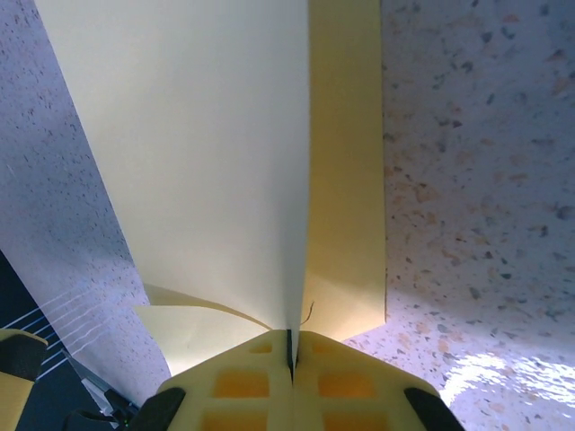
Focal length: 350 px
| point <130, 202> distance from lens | 11 centimetres. |
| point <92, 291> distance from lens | 31 centimetres. |
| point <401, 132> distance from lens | 8 centimetres. |
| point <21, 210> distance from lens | 33 centimetres. |
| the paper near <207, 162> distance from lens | 9 centimetres. |
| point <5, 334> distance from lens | 16 centimetres. |
